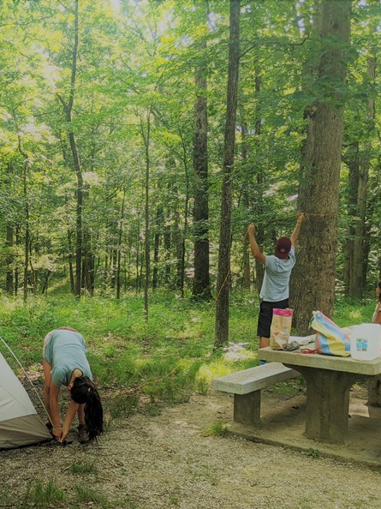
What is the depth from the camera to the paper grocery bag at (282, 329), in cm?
436.7
